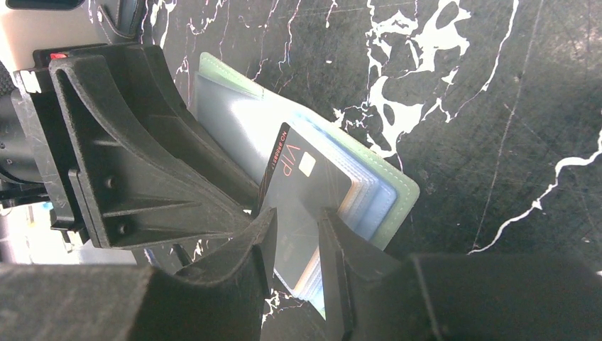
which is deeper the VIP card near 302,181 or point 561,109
The VIP card near 302,181.

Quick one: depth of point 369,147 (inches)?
5.8 in.

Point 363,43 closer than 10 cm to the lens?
No.

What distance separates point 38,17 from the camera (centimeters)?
13.5 cm.

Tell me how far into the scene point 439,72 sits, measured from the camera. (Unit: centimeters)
12.0 cm.

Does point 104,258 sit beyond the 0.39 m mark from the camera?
Yes.

